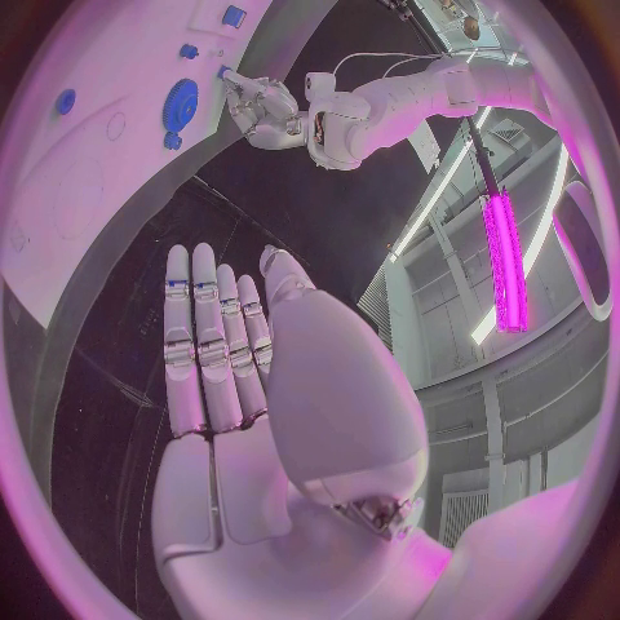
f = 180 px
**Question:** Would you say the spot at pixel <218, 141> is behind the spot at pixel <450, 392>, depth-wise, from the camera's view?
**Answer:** no

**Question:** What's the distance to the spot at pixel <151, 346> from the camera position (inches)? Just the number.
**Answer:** 19.6

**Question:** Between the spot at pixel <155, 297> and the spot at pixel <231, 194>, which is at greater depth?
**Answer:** spot at pixel <231, 194>

